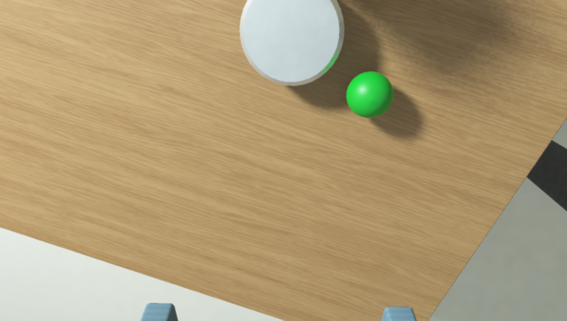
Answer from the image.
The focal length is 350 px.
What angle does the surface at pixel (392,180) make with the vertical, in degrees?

90°

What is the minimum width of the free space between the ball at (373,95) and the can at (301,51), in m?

0.023m

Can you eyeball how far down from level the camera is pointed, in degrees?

66°

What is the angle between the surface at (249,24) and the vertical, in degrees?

90°

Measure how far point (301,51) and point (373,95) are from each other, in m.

0.069m

